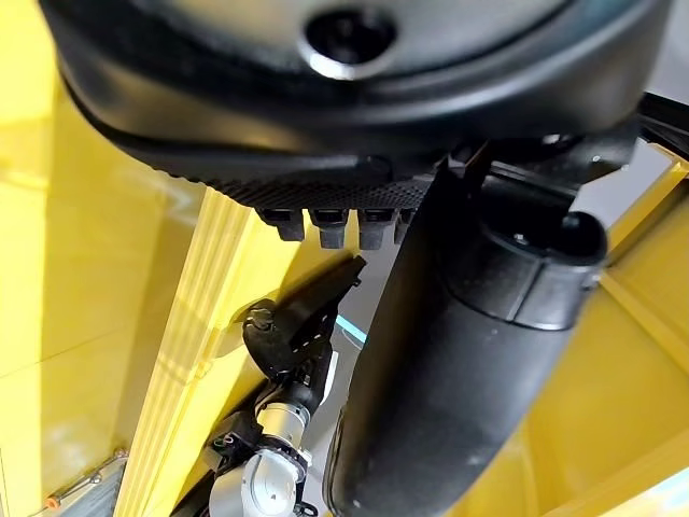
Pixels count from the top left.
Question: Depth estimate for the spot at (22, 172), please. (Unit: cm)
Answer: ~40.5 cm

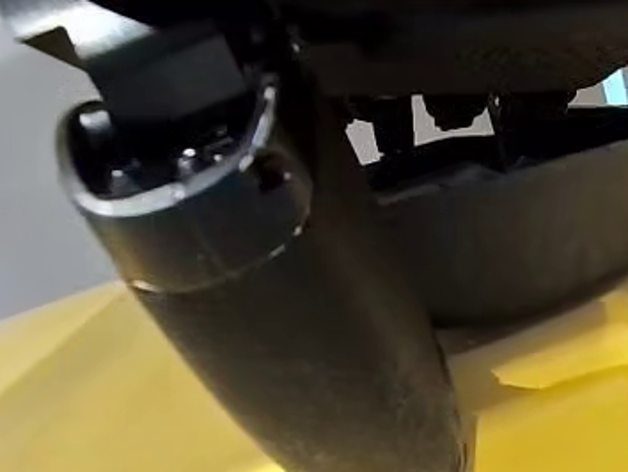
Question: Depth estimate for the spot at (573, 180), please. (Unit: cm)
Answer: ~10.8 cm

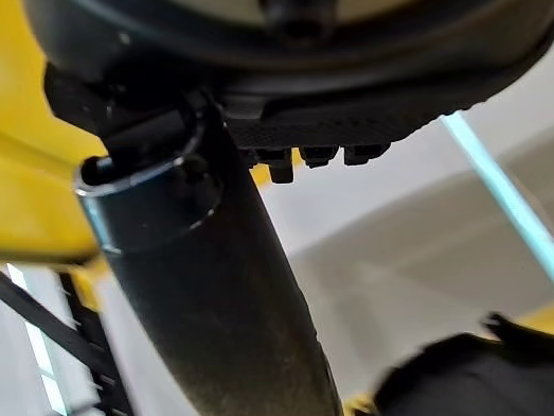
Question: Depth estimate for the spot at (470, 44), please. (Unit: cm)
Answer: ~5.1 cm

